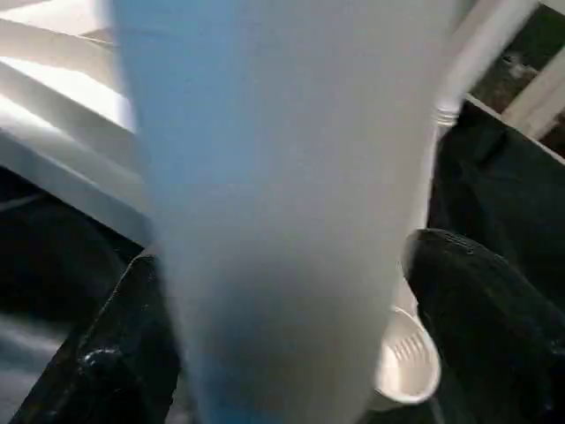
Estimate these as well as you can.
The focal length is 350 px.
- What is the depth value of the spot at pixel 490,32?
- Close to 35.9 cm.
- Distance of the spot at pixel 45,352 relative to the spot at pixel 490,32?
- Just about 47.3 cm.
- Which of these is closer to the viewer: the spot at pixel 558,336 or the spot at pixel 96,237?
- The spot at pixel 558,336, I think.
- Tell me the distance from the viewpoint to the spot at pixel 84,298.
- The spot at pixel 84,298 sits about 22.8 cm away.
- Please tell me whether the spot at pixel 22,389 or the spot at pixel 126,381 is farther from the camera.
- The spot at pixel 22,389, by depth.
